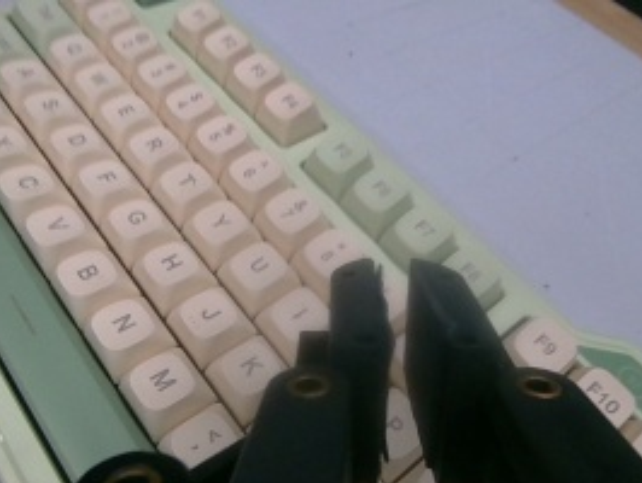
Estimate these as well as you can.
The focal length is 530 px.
(1) What horizontal direction, left or right, takes the keyboard at x=141, y=278 to the cream keys in this picture?
a. right
b. left
Solution: a.
(2) Is one of the cream keys narrow enough to fit in a gripper that opens to 3.8 centimetres?
a. No
b. Yes
Solution: b.
